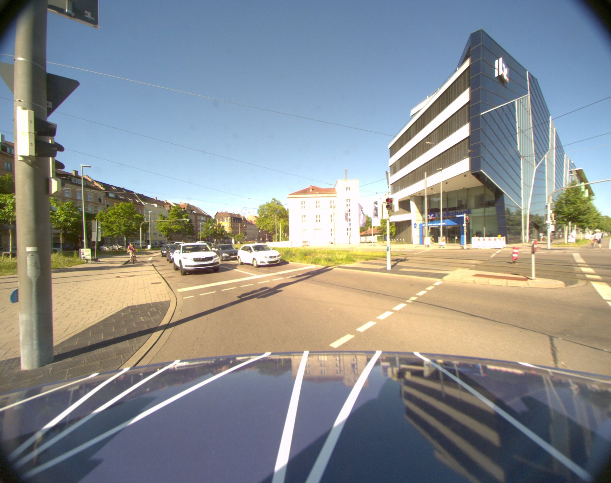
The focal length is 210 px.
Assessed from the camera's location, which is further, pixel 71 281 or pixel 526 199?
pixel 526 199

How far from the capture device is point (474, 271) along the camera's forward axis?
925cm

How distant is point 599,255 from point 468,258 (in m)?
7.14

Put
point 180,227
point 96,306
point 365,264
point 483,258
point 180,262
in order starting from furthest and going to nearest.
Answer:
point 180,227
point 483,258
point 365,264
point 180,262
point 96,306

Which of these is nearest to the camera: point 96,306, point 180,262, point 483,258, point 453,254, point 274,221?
point 96,306

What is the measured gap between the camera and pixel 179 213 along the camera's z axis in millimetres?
64072

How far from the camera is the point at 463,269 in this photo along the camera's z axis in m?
9.63

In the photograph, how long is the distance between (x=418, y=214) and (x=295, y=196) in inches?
1122

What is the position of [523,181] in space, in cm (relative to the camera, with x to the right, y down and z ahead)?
(3106, -888, 3079)

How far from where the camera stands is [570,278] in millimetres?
7172

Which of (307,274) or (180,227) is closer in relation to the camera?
(307,274)

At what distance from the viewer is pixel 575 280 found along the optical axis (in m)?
6.78

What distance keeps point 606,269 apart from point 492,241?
12174 mm

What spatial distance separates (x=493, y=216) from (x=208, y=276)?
40.4m

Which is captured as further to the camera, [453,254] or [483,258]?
[453,254]

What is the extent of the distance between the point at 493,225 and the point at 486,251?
19933 millimetres

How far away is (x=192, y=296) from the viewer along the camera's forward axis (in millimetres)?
7142

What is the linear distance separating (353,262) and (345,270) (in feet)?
8.31

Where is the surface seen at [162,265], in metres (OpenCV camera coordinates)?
(-11.82, 1.77, 17.54)

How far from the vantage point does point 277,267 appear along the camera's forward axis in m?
13.1

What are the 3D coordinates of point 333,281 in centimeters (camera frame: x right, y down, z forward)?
(104, 146, 824)

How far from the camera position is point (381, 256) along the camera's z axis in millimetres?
16184

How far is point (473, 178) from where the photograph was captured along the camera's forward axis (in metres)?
26.2
